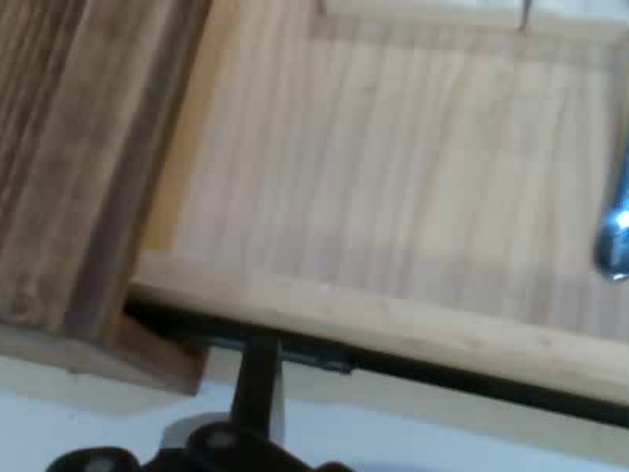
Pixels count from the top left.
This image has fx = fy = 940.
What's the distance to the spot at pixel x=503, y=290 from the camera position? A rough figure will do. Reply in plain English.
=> Relative to the camera, the spot at pixel x=503, y=290 sits at a depth of 45 cm.
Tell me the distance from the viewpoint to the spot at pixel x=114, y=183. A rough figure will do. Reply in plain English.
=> The camera is separated from the spot at pixel x=114, y=183 by 37 cm.
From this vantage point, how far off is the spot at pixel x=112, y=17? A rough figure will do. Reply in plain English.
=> From where the picture was taken, the spot at pixel x=112, y=17 is about 40 cm away.
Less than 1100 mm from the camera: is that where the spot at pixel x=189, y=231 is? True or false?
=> true
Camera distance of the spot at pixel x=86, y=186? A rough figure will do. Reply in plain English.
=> Along the camera's viewing axis, the spot at pixel x=86, y=186 is 38 cm out.
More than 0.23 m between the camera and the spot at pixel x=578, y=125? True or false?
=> true
